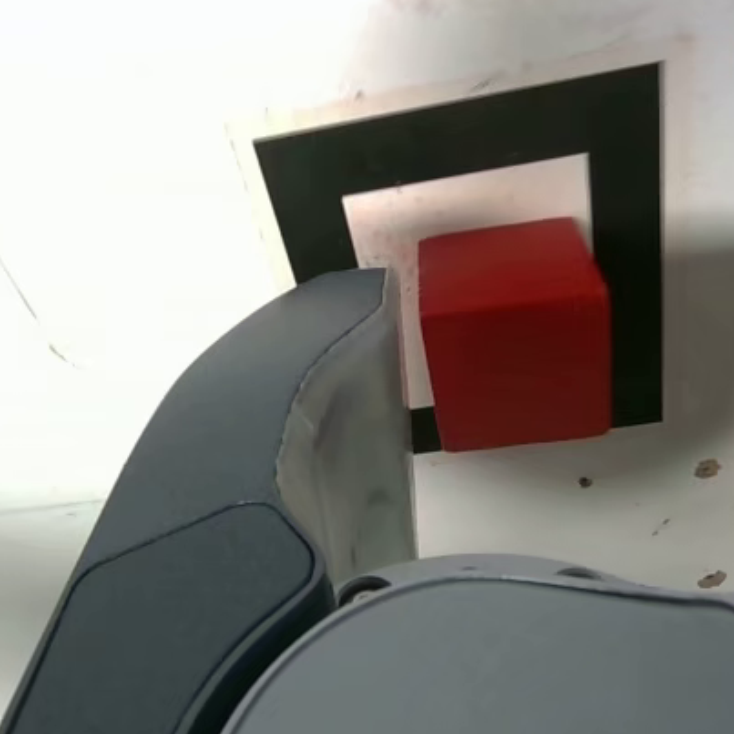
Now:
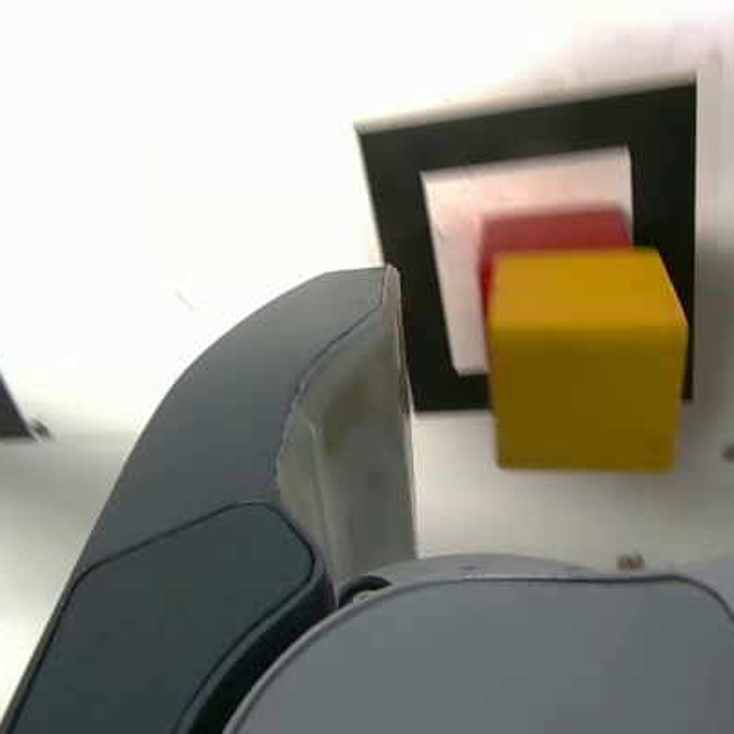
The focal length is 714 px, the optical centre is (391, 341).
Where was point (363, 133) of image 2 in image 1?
[256, 140]
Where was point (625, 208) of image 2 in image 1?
[580, 216]
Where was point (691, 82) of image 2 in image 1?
[653, 62]
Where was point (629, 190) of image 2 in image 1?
[584, 195]
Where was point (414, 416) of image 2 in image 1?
hidden
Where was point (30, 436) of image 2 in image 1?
out of view
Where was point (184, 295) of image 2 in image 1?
[60, 351]
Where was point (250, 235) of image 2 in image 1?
[132, 276]
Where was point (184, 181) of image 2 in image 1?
[40, 216]
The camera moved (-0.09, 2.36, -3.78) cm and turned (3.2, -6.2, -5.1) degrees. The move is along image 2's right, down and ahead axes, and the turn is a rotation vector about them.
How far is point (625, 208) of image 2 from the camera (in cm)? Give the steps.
Same point in image 1: (580, 216)
Lens distortion: small
With the camera's turn undone = (580, 216) rotated by (-3.2, 6.2, 5.1) degrees = (673, 274)
Shift in y = 274 - 208 = 66 px
Pixels from centre = 274 - 341 = -67 px
Depth = (focal length * move down - pixels from centre * move ahead) / shift = (714 * 2.36 - (-67) * (-3.78)) / 66 = (1685.04 - 253.26) / 66 = 1431.78 / 66 = 21.7 cm
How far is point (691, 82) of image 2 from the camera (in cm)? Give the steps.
Same point in image 1: (653, 62)
Lens distortion: small
With the camera's turn undone = (653, 62) rotated by (-3.2, 6.2, 5.1) degrees = (762, 123)
Shift in x = 762 - 691 = 71 px
Pixels from centre = 762 - 391 = 371 px
Depth = (focal length * move right - pixels from centre * move ahead) / shift = (714 * (-0.09) - 371 * (-3.78)) / 71 = (-64.26 - (-1402.38)) / 71 = 1338.12 / 71 = 18.8 cm
